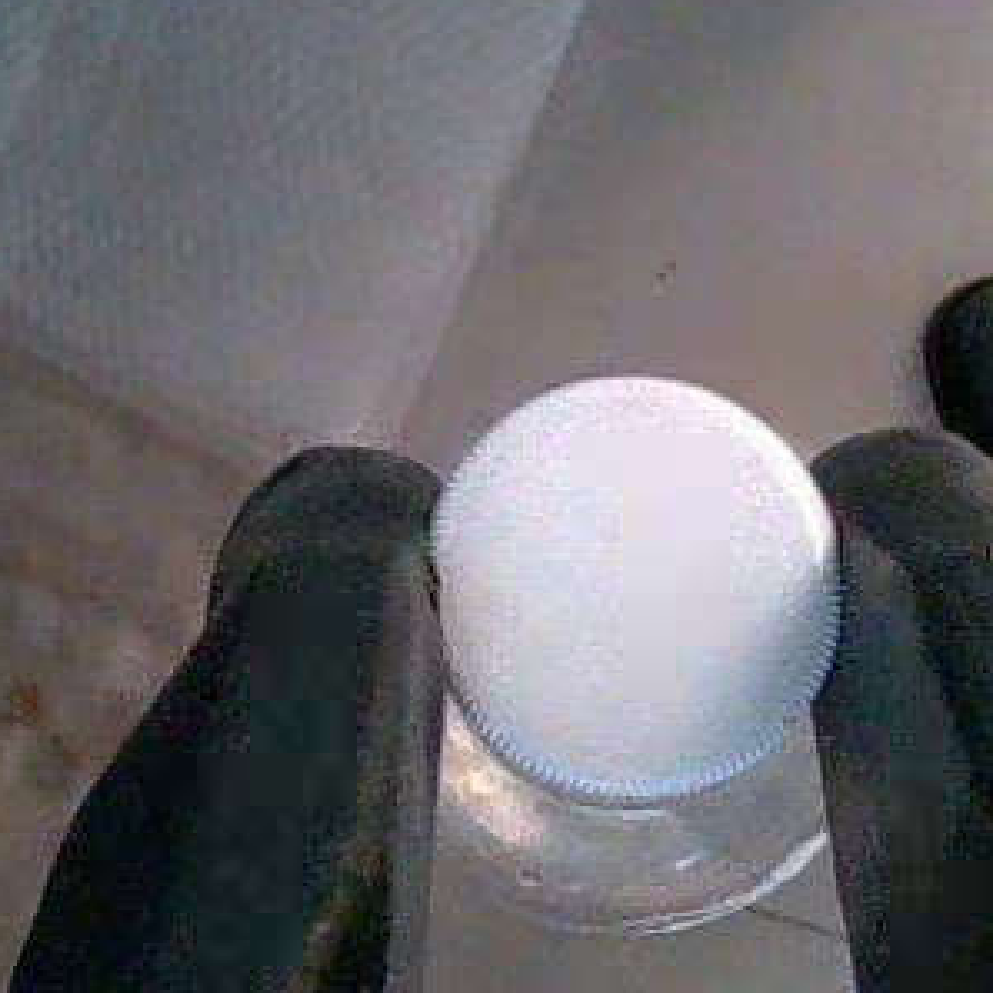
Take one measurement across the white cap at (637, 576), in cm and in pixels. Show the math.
True size ≈ 2.8 cm
Edges: (615, 381), (664, 798)
Apparent size = √((664 - 615)² + (798 - 381)²) = 420 px
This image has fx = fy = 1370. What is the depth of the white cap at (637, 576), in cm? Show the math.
Depth = focal length × true size / apparent size = 1370 × 2.8 / 420 = 9.1 cm
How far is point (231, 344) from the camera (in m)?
0.689
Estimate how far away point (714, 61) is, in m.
0.610
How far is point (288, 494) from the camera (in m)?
0.090
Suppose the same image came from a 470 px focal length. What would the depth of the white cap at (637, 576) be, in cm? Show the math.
Depth = focal length × true size / apparent size = 470 × 2.8 / 420 = 3.1 cm
